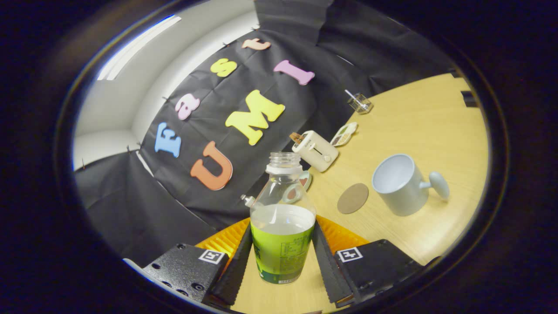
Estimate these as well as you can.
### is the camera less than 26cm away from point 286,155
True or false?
true

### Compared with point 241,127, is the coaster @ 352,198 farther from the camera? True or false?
false

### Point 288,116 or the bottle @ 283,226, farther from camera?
Farther: point 288,116

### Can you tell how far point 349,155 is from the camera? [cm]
Maybe 50.3cm.

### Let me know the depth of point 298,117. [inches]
I'd estimate 32.7in.

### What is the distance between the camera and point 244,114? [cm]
Depth: 86.5cm.

